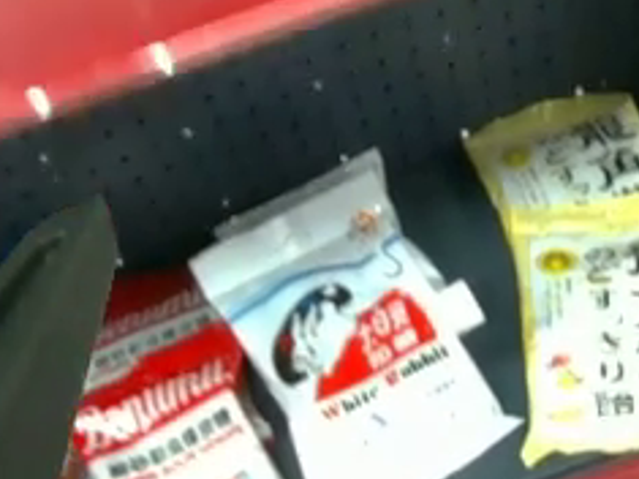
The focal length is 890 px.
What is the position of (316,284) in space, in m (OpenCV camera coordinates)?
(-0.001, 0.031, 0.586)

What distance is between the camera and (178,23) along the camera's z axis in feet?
0.720

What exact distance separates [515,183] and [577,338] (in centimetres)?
14.2

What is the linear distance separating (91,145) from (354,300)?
0.210m

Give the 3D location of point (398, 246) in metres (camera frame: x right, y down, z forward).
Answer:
(0.053, 0.006, 0.589)

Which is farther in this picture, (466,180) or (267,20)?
(466,180)

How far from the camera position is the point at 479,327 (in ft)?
1.902

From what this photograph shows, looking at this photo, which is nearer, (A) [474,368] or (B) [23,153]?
(A) [474,368]

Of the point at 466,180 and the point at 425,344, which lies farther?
the point at 466,180

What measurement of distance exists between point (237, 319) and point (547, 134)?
265 millimetres

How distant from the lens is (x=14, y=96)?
0.224 m

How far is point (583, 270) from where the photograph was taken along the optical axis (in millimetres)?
568

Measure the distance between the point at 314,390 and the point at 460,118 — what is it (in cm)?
24.6

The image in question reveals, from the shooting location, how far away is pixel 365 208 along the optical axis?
61.3 centimetres

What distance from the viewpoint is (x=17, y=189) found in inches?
25.02

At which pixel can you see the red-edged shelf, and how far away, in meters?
(205, 1), 0.218 meters

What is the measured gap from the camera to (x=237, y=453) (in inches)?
21.35

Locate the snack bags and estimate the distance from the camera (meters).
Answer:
(338,347), 0.560 meters

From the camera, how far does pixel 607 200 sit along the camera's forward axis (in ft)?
1.982
